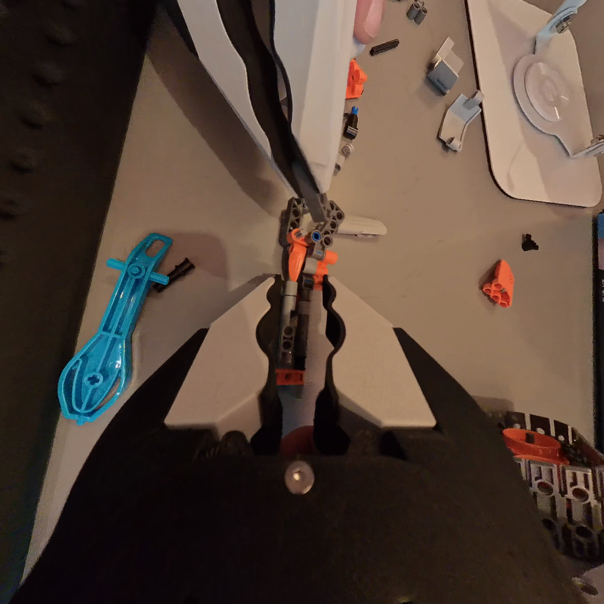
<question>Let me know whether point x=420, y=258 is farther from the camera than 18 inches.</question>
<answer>No</answer>
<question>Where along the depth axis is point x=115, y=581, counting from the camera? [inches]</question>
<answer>1.5</answer>
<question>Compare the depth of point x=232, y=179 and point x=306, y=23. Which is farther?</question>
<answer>point x=232, y=179</answer>
